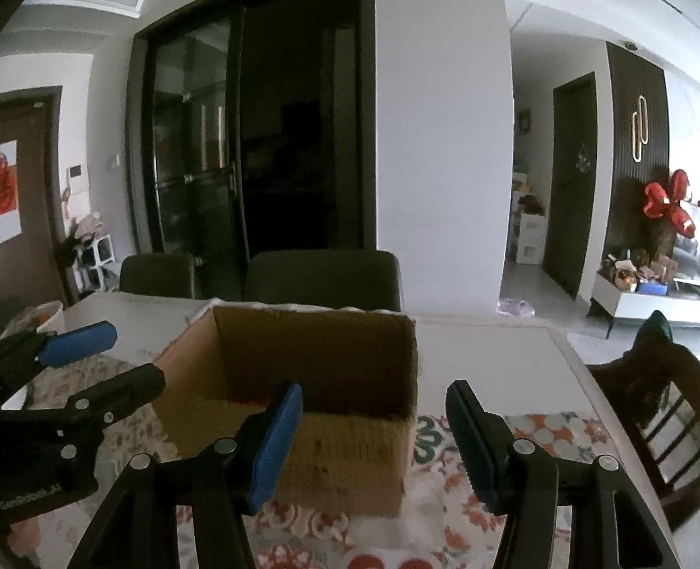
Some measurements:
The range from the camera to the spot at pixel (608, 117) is 1.47 metres.
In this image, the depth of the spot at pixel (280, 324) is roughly 0.33 metres.
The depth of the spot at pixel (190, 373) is 0.29 metres.
